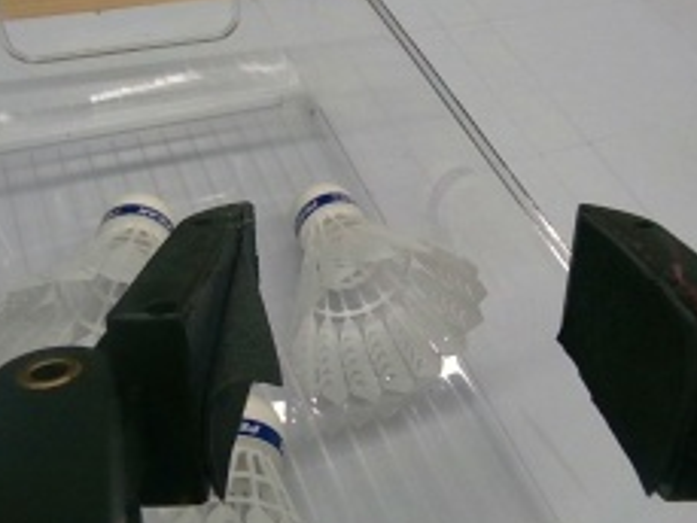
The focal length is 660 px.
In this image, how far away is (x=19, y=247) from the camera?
0.246 metres

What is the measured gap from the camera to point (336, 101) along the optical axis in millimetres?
320

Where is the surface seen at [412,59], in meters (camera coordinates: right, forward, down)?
(0.021, 0.219, -0.066)

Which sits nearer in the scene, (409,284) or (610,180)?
(409,284)

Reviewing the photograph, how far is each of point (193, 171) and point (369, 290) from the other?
9.6 centimetres

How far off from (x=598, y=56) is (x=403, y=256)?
23.2 cm

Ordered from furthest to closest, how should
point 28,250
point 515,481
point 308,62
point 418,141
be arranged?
point 308,62
point 418,141
point 28,250
point 515,481

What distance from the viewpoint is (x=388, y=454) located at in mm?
214

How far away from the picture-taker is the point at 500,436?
0.223 meters

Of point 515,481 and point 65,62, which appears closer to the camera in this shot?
point 515,481

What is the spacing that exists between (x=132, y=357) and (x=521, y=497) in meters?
0.170

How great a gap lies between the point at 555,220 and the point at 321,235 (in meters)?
0.119

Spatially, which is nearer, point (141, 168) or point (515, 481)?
point (515, 481)

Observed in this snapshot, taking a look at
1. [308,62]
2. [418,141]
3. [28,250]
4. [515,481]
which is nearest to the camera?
[515,481]

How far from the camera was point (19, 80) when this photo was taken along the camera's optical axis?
30.0 centimetres

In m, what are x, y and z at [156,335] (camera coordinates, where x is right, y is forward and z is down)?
(-0.022, 0.077, 0.009)

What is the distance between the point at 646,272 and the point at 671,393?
17 mm

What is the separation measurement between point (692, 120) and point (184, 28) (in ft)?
0.881

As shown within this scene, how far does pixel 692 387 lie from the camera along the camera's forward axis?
3.02 inches

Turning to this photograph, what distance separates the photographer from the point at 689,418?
78 mm

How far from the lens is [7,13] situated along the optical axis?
1.075ft

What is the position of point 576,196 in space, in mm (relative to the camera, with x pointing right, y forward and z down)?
(105, 301, -30)

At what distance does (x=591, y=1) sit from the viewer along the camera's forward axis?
0.407 m
